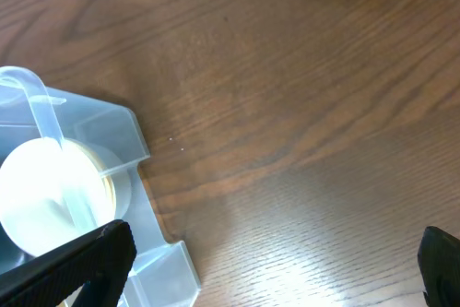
What is the remaining forward travel for the fingers to reach the container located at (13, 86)?
14.9 centimetres

How far does the container sit to either side of the jaws?
left by 19.8 centimetres

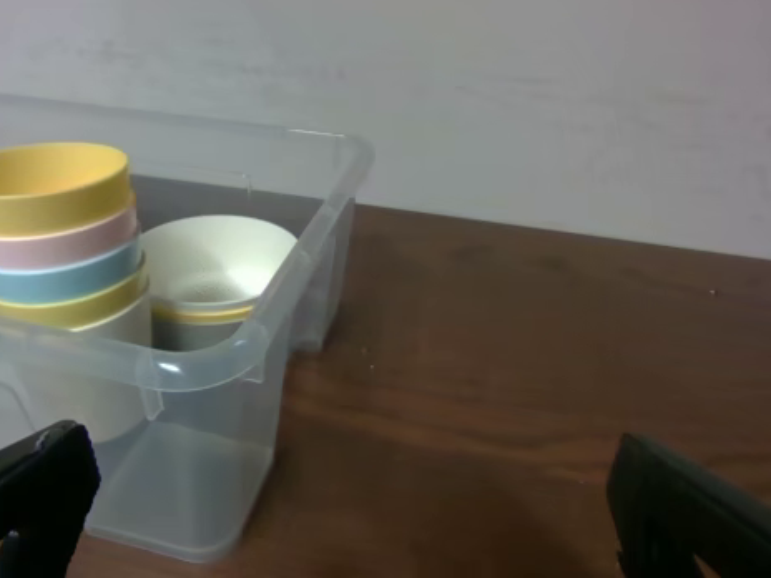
What is the remaining forward travel for the fingers to reach the blue bowl located at (37, 286)?
13.3 centimetres

How far does the blue bowl located at (37, 286) sit to either side of the jaws?
left by 13.1 centimetres

